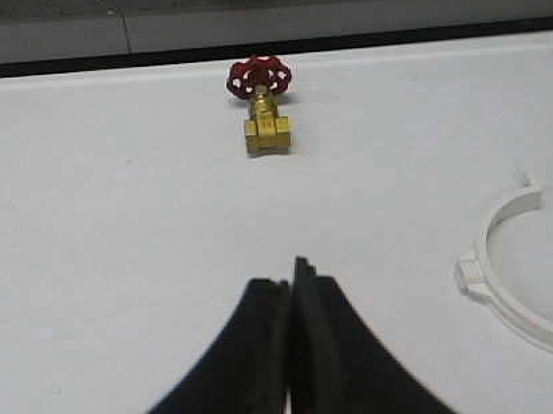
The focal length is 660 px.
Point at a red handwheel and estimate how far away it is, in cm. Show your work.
Pixel: (259, 71)
Opposite edges: (228, 80), (289, 71)
Span in the image = √((289 − 228)² + (80 − 71)²) = 62 px
Real span ≈ 5.0 cm
Distance from the camera = focal length × real span ÷ span in the image = 660 × 5.0 ÷ 62 = 53.2 cm
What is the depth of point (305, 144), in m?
0.510
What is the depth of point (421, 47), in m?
0.587
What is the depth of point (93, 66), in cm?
57.8
